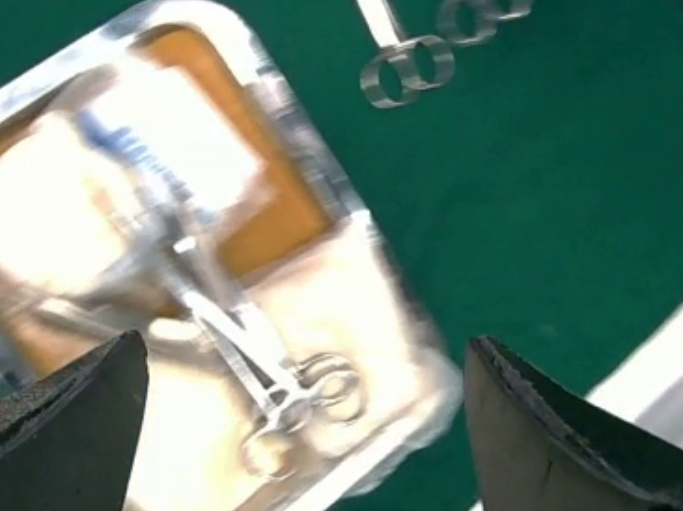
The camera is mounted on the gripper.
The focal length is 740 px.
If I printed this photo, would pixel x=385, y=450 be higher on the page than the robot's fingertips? No
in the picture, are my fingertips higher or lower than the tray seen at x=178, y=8 Lower
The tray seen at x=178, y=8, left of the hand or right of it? left
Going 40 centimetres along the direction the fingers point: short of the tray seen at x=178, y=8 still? No
